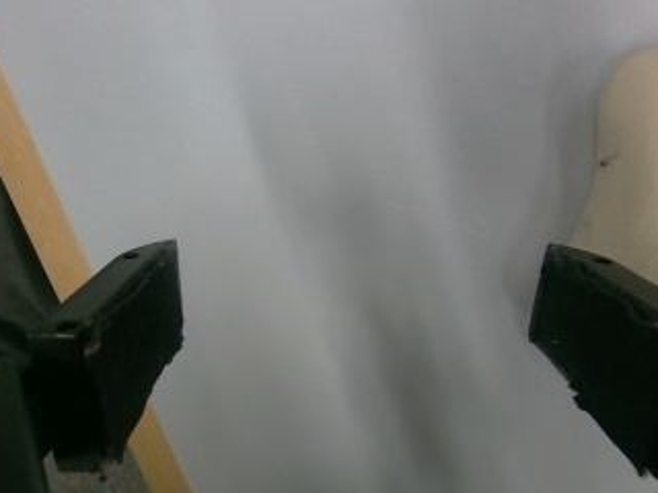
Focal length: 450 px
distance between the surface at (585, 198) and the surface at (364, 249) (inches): 3.2
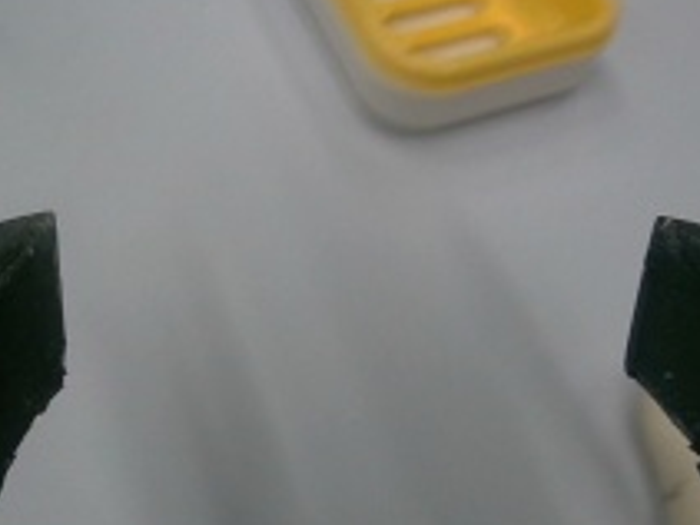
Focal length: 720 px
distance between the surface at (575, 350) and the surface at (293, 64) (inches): 5.4
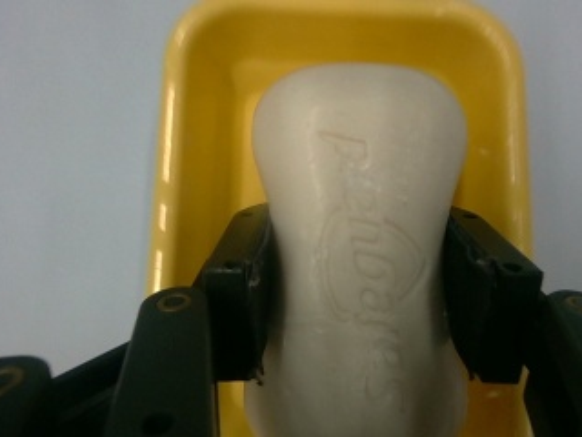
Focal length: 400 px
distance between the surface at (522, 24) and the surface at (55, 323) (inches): 7.5
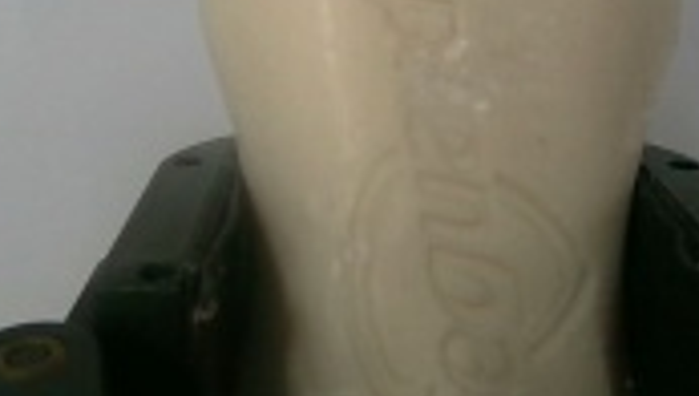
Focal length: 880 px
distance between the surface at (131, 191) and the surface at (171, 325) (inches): 5.3
